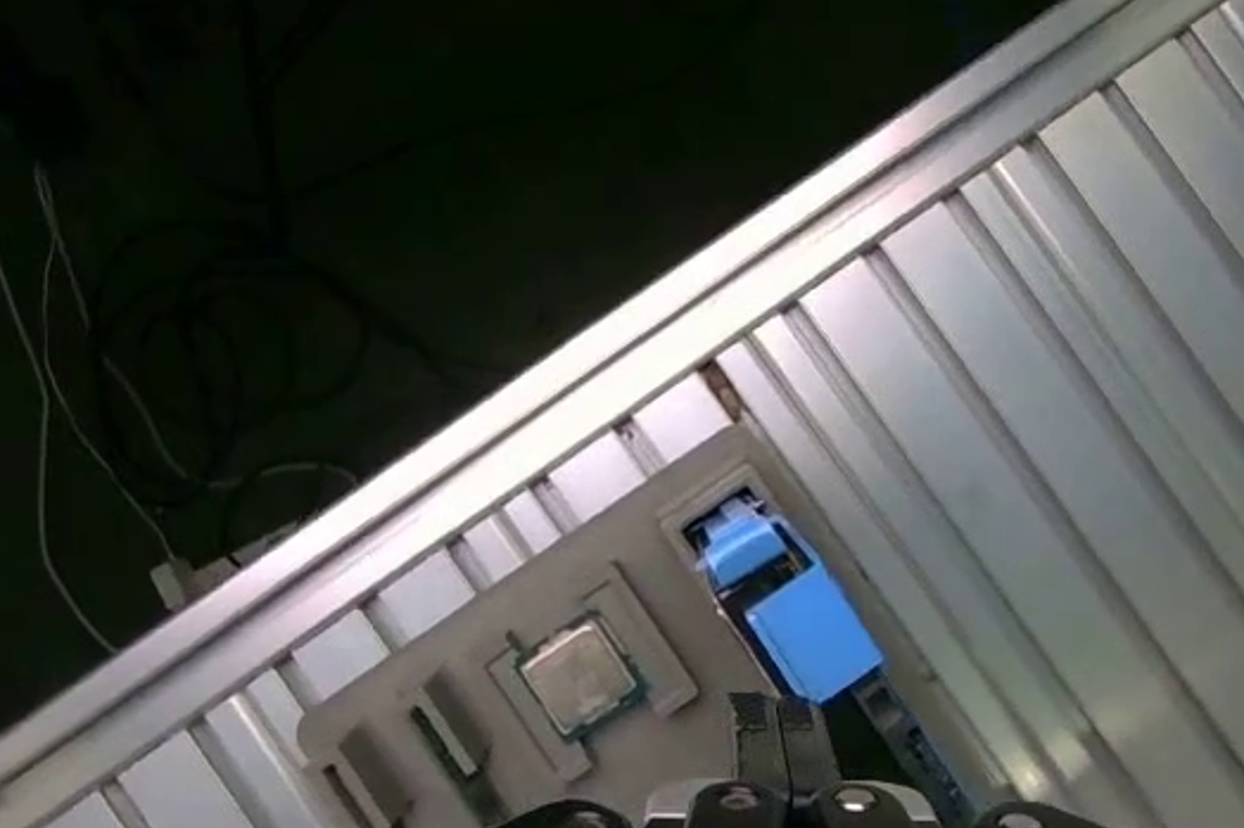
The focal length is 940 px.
### How about the processor chip, does it exceed 20 millimetres across?
Yep

### The processor chip is how far from the camera? Tell me briefly.
340 millimetres, roughly.

